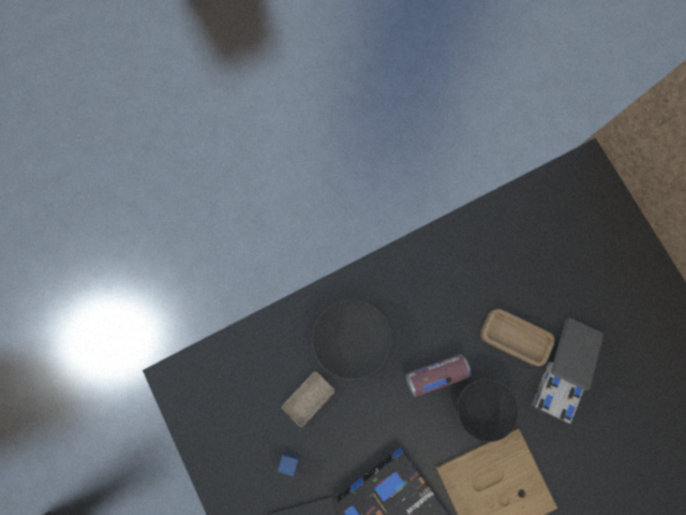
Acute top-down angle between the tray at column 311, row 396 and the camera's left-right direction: 46°
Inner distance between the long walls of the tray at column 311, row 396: 5.9 cm
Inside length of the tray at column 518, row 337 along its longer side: 13.5 cm
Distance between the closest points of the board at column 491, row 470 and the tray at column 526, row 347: 14.2 cm
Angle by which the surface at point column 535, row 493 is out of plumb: 90°
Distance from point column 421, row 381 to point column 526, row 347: 25.9 cm
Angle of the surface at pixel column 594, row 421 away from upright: 90°
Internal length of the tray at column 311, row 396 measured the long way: 10.5 cm
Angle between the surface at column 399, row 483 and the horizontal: 0°
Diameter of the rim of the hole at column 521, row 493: 1.8 cm
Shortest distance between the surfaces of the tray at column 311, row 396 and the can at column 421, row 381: 15.9 cm
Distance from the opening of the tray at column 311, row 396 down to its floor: 1.3 cm
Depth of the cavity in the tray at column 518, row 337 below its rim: 1.5 cm
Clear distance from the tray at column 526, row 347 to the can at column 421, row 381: 6.2 cm
